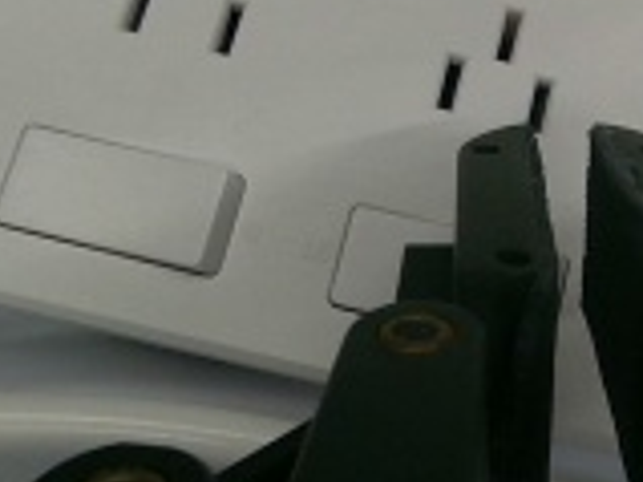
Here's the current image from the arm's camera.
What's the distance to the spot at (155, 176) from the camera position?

120 mm.

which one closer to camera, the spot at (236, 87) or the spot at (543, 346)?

The spot at (543, 346).

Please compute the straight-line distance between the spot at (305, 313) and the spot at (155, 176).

26 mm.

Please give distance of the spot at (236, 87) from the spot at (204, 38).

8 mm.

